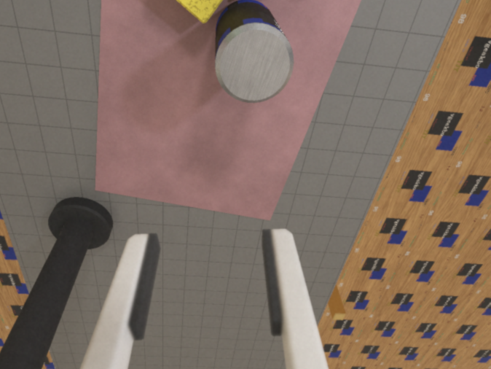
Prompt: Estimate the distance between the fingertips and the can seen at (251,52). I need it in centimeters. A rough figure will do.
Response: 24

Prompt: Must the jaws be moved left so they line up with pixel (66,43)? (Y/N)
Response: Y

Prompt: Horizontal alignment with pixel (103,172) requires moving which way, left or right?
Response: left

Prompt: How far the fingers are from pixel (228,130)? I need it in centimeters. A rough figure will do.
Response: 39

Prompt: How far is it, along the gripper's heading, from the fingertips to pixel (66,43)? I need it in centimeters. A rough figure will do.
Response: 36

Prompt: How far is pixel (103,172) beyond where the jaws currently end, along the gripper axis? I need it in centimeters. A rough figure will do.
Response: 35

